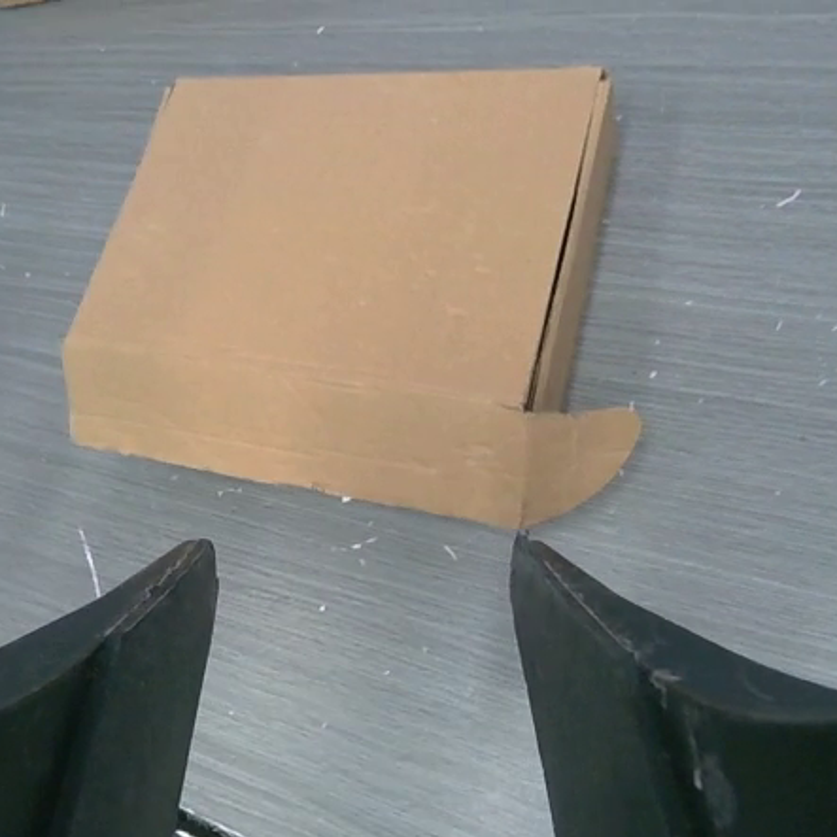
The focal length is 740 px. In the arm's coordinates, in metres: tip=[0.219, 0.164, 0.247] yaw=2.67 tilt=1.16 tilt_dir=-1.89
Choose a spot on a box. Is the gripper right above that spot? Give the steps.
Box: pixel (337, 293)
Going straight down, the gripper lands at: (516, 614)
Offset right in the picture: about -0.066 m
Offset up in the picture: about 0.146 m
Picture right, in the arm's axes = (cos(yaw), sin(yaw)) = (cos(2.67), sin(2.67)) = (-0.891, 0.454)
Picture up, in the arm's axes = (-sin(yaw), cos(yaw)) = (-0.454, -0.891)
Move = offset right * picture right + offset up * picture up = -0.066 * (-0.891, 0.454) + 0.146 * (-0.454, -0.891) = (-0.007, -0.160) m
New position = tip + move = (0.219, 0.164) + (-0.007, -0.160) = (0.212, 0.004) m
Length of the move = sqrt((-0.007)^2 + (-0.160)^2) = 0.160 m
Lined up (within 0.02 m)? 0.160 >= 0.02, so no
